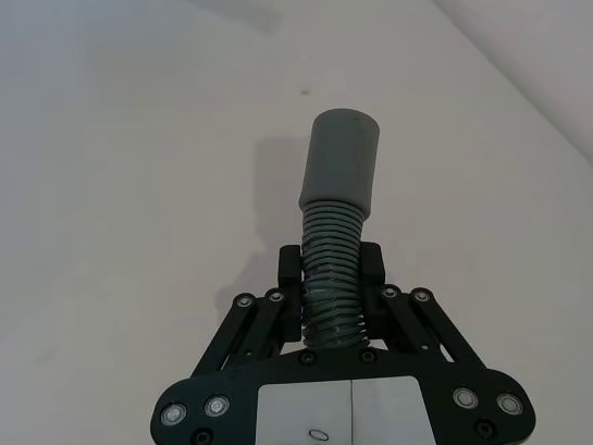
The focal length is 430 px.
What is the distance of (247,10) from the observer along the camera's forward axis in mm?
310

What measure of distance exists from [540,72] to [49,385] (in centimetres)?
39.5

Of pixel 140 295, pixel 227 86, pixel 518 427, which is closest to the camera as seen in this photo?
pixel 518 427

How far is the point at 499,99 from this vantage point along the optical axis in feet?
1.028

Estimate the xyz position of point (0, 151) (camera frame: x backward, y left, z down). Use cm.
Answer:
(-24.5, 16.7, -4.0)

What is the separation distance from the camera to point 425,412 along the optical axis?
0.336 ft

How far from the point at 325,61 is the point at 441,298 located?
18.0cm

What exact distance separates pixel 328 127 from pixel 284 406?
0.373 ft

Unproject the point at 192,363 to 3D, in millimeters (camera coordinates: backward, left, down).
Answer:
(-216, 52, 71)

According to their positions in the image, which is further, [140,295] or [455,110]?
[455,110]

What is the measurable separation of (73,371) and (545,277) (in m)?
0.270

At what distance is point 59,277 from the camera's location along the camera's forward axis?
22.4 cm

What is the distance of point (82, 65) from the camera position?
27.1cm

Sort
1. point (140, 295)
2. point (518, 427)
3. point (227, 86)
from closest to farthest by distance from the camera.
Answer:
1. point (518, 427)
2. point (140, 295)
3. point (227, 86)

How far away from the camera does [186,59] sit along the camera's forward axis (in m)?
0.285

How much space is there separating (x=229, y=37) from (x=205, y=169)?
0.106m

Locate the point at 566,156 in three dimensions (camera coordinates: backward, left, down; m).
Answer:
(-0.300, -0.196, -0.048)

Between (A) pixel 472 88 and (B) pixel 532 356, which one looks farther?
(A) pixel 472 88

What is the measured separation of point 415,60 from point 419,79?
0.062 feet

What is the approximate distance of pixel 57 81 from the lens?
0.870ft

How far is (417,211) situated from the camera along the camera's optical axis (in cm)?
26.5

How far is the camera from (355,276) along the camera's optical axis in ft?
0.530
